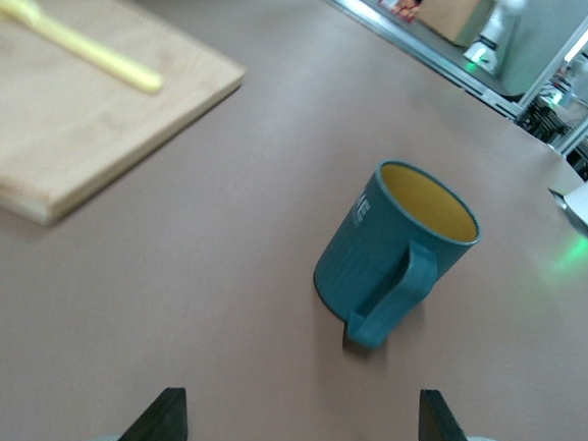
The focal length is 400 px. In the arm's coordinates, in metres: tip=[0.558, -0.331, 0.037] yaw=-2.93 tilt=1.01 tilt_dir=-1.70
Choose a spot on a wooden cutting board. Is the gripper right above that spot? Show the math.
Wooden cutting board: pixel (75, 126)
Where the gripper would land: (264, 439)
Error right in the image ≈ -0.158 m
Error up in the image ≈ 0.168 m
Image right, in the arm's axes = (cos(yaw), sin(yaw)) = (cos(-2.93), sin(-2.93)) = (-0.978, -0.210)
Image up, in the arm's axes = (-sin(yaw), cos(yaw)) = (0.210, -0.978)
Move = error right · image right + error up · image up = -0.158 · (-0.978, -0.210) + 0.168 · (0.210, -0.978) = (0.190, -0.131) m
Goal = tip + move = (0.558, -0.331) + (0.190, -0.131) = (0.748, -0.462) m
Length of the move = √(0.190² + (-0.131)²) = 0.231 m
Lined up (within 0.02 m)? 0.231 ≥ 0.02, so no
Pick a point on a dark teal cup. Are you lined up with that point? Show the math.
Dark teal cup: pixel (409, 228)
Where the gripper would land: (264, 439)
Error right in the image ≈ 0.044 m
Error up in the image ≈ 0.094 m
Image right, in the arm's axes = (cos(yaw), sin(yaw)) = (cos(-2.93), sin(-2.93)) = (-0.978, -0.210)
Image up, in the arm's axes = (-sin(yaw), cos(yaw)) = (0.210, -0.978)
Move = error right · image right + error up · image up = 0.044 · (-0.978, -0.210) + 0.094 · (0.210, -0.978) = (-0.023, -0.101) m
Goal = tip + move = (0.558, -0.331) + (-0.023, -0.101) = (0.535, -0.432) m
Length of the move = √((-0.023)² + (-0.101)²) = 0.104 m
Lined up (within 0.02 m)? 0.104 ≥ 0.02, so no
